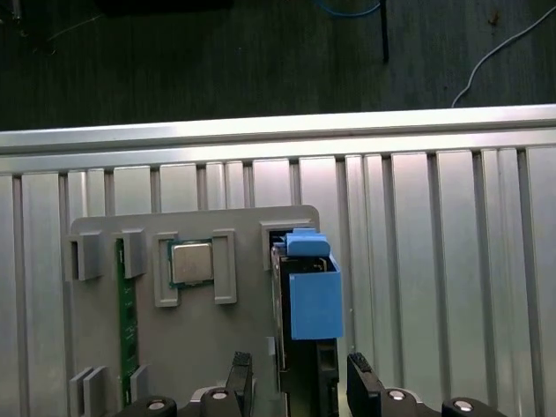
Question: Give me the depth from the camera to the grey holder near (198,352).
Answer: Approx. 280 mm.

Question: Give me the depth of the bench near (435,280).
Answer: Approx. 294 mm.

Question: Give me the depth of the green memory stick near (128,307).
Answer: Approx. 267 mm.

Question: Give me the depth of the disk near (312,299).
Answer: Approx. 135 mm.

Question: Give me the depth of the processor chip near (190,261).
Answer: Approx. 273 mm.

